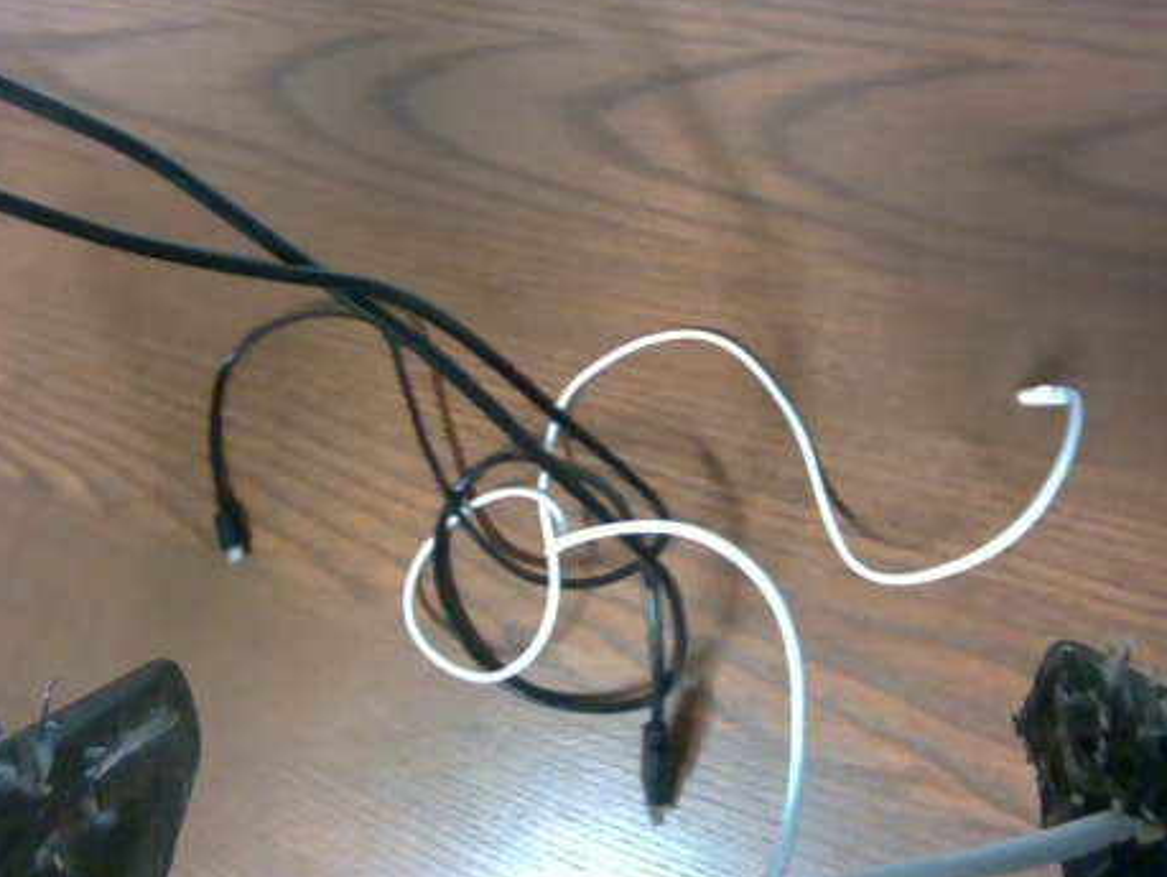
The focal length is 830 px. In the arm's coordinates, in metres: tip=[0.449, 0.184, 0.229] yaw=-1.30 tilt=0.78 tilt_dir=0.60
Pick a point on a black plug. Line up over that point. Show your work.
Black plug: at (658, 740)
Where the gripper would land: (781, 711)
Gap right in the picture ≈ -0.046 m
Gap up in the picture ≈ -0.011 m
Picture right, in the arm's axes = (cos(yaw), sin(yaw)) = (cos(-1.30), sin(-1.30)) = (0.267, -0.964)
Picture up, in the arm's axes = (-sin(yaw), cos(yaw)) = (0.964, 0.267)
Move = gap right × picture right + gap up × picture up = -0.046 × (0.267, -0.964) + (-0.011) × (0.964, 0.267) = (-0.023, 0.041) m
Target = tip + move = (0.449, 0.184) + (-0.023, 0.041) = (0.426, 0.225) m
Length of the move = √((-0.023)² + 0.041²) = 0.047 m
Lined up before moving (within 0.02 m)? 0.047 ≥ 0.02, so no
